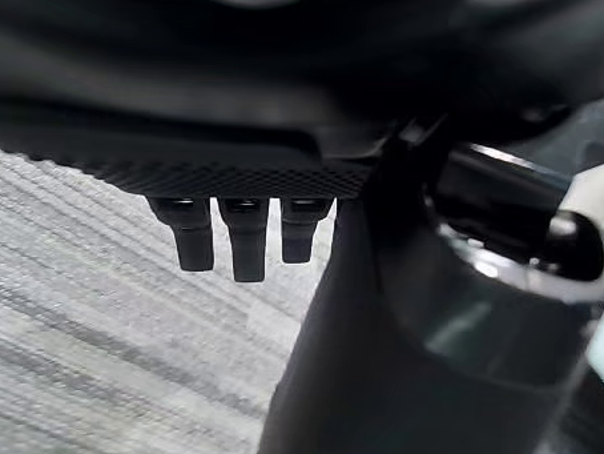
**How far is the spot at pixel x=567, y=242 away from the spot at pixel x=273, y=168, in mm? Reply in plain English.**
The Euclidean distance from the spot at pixel x=567, y=242 to the spot at pixel x=273, y=168 measures 48 mm.

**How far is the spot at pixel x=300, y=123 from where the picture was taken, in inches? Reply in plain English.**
From where the picture was taken, the spot at pixel x=300, y=123 is about 2.2 in away.

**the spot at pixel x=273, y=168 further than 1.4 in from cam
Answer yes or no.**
Yes

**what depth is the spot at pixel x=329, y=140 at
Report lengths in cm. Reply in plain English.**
From the lens, the spot at pixel x=329, y=140 is about 6.1 cm away.

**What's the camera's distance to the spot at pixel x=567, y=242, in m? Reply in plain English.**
In this image, the depth of the spot at pixel x=567, y=242 is roughly 0.062 m.

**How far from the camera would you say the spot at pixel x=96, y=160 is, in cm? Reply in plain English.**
The spot at pixel x=96, y=160 has a depth from the camera of 6.4 cm.

